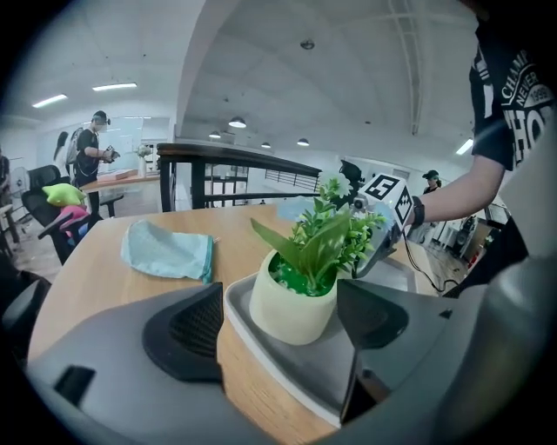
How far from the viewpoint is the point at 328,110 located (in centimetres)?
400.1

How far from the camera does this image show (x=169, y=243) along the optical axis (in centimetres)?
22.1

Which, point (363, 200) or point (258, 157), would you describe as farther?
point (258, 157)

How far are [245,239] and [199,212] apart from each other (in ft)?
0.864

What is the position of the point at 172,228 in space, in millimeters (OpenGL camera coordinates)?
(-322, -27, -328)

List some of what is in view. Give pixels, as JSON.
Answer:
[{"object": "pot", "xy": [291, 308]}]

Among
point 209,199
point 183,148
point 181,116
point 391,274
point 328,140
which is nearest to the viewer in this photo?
point 391,274

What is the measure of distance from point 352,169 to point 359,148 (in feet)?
17.984

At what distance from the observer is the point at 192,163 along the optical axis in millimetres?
483

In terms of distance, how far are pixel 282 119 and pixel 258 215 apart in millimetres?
6704

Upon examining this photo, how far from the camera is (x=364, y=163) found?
6177 mm

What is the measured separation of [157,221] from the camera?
0.344m

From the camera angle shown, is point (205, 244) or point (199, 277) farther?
point (205, 244)

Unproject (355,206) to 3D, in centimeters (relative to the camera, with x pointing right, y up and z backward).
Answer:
(14.8, 2.5, -23.8)

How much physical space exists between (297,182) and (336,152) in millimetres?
2737

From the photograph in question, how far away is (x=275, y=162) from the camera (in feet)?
2.485

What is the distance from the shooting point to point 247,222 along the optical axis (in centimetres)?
45.8

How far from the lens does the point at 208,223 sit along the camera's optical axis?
1.308 ft
